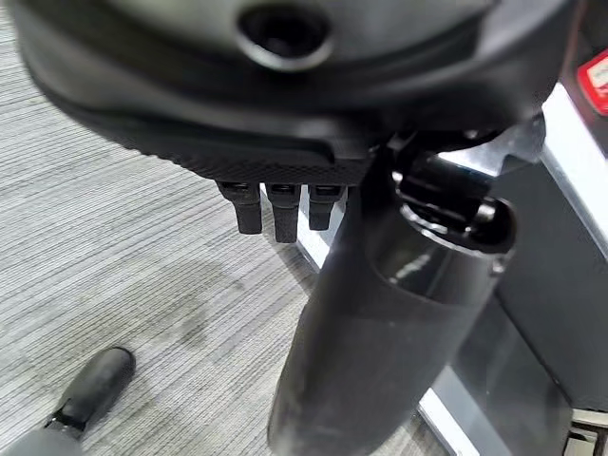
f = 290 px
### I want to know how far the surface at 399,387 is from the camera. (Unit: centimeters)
9.4 centimeters

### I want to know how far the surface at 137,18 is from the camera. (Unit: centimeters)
4.1 centimeters

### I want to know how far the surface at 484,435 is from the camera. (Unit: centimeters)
56.6 centimeters

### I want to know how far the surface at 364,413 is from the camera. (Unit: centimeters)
10.4 centimeters

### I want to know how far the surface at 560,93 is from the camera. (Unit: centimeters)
25.1 centimeters

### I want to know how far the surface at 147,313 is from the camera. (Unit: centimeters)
53.4 centimeters

